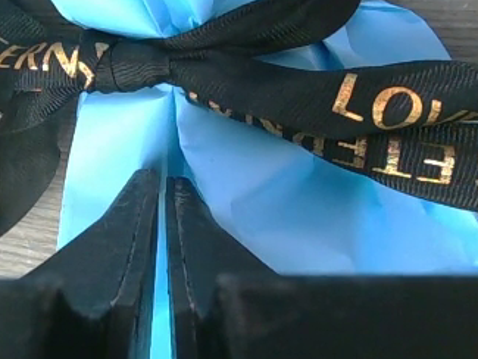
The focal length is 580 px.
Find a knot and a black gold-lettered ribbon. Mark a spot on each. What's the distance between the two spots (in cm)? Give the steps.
Knot: at (130, 66), depth ~ 13.3 cm
Black gold-lettered ribbon: at (453, 133), depth ~ 11.3 cm
Offset in the image plane ~ 6.7 cm
Depth offset = 13.3 - 11.3 = 2.0 cm
Total distance = sqrt(offset in the image plane**2 + depth offset**2) = sqrt(6.7**2 + 2.0**2) = 7.0 cm
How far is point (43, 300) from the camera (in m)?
0.04
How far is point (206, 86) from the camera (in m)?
0.13
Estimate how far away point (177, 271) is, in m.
0.09
